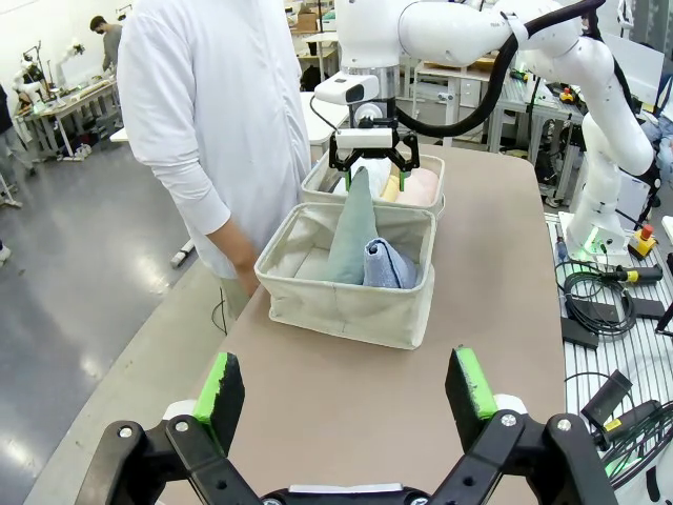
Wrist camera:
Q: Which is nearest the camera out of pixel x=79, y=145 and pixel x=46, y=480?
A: Pixel x=46, y=480
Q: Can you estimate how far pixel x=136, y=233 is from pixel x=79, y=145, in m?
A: 2.44 m
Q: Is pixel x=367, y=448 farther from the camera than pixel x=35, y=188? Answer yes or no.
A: No
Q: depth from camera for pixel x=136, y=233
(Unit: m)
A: 2.48 m
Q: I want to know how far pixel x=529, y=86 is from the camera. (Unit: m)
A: 2.08 m
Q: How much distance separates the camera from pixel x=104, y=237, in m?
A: 2.48 m
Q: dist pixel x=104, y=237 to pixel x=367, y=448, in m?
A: 2.69 m
